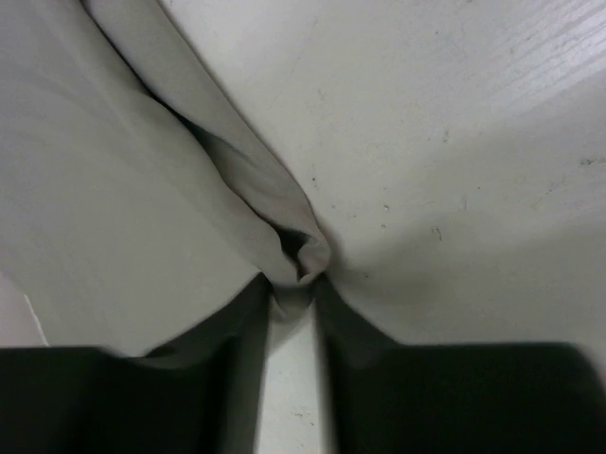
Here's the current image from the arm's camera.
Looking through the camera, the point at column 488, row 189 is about 10.1 cm away.
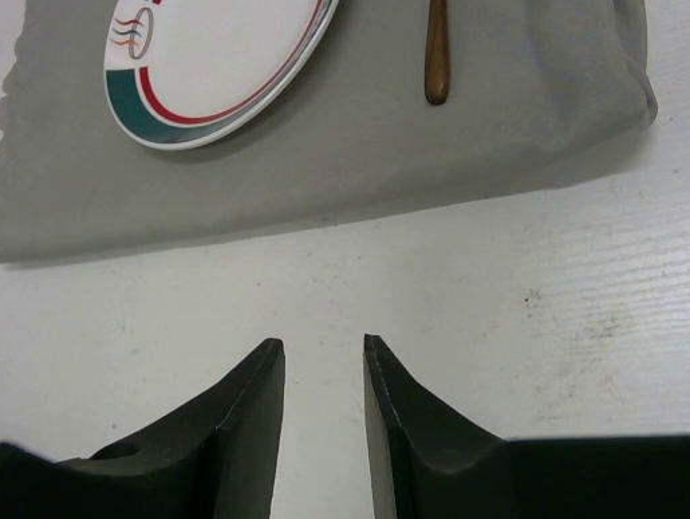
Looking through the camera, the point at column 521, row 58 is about 22.9 cm away.
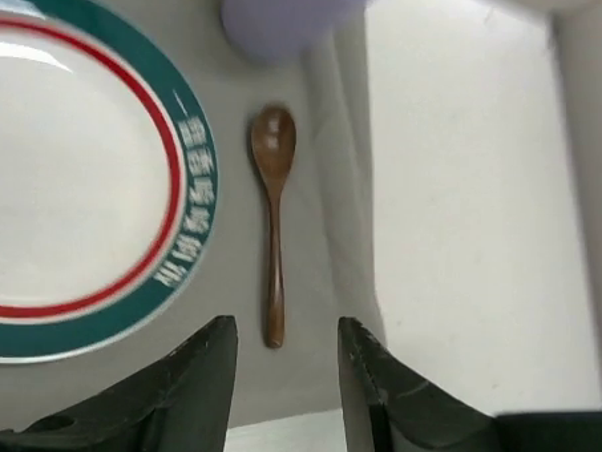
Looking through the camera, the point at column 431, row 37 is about 49.1 cm away.
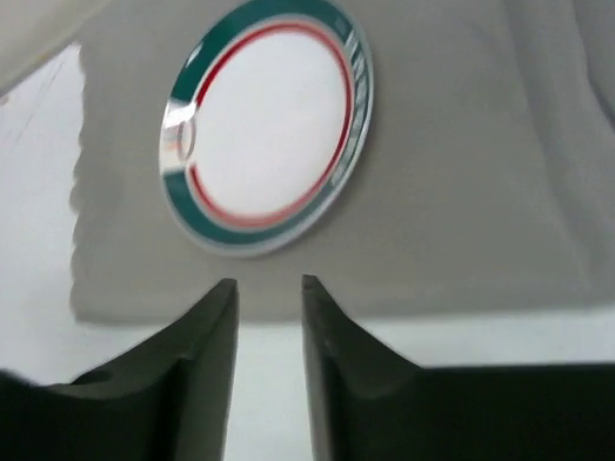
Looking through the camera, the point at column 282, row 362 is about 32.8 cm away.
